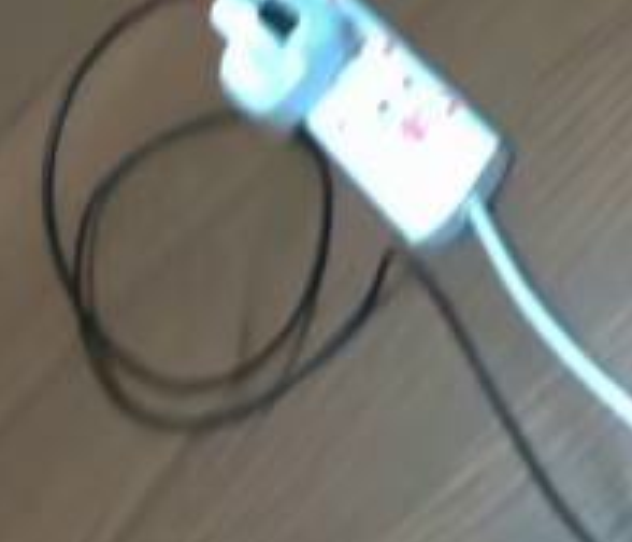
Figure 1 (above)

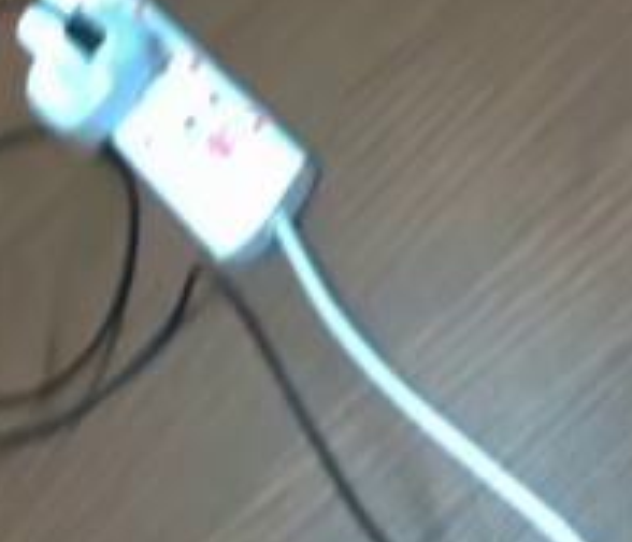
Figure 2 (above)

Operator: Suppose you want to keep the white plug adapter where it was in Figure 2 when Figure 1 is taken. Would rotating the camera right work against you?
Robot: No
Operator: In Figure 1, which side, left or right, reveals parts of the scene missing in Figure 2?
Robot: Left
